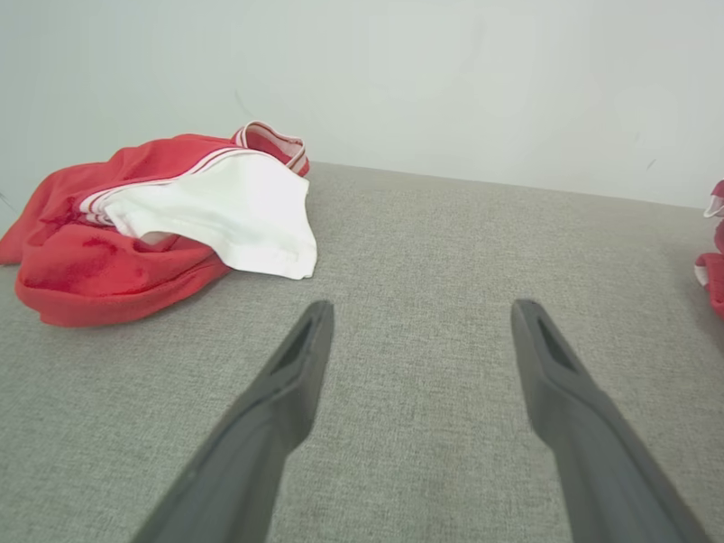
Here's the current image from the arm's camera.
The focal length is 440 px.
The depth of the spot at <289, 370> is 8.6 cm.
Looking through the camera, the spot at <630, 317> is about 25.5 cm away.
The z-distance from the camera to the spot at <362, 84> is 61.3 cm.
The actual distance between the spot at <362, 84> and the spot at <672, 264> is close to 45.7 cm.
The photo places the spot at <154, 106> at a depth of 68.8 cm.
